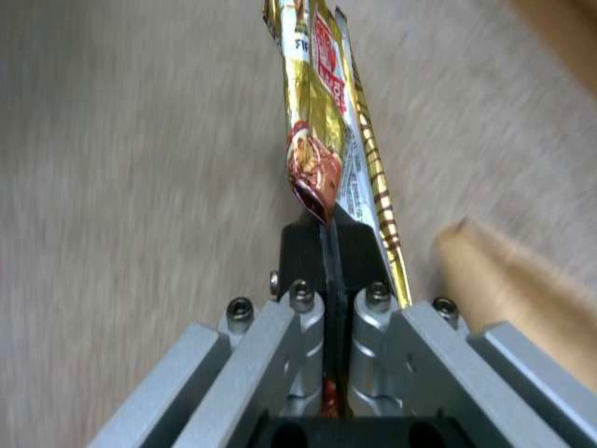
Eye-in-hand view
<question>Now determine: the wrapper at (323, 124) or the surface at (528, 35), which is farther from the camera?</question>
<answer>the surface at (528, 35)</answer>
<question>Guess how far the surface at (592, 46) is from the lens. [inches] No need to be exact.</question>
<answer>15 in</answer>
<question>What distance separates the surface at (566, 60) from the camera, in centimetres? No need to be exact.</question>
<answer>38 cm</answer>
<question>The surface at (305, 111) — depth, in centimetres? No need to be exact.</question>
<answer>12 cm</answer>
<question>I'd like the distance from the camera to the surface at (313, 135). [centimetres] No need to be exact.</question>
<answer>12 cm</answer>
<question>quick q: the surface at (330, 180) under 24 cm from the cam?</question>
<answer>yes</answer>
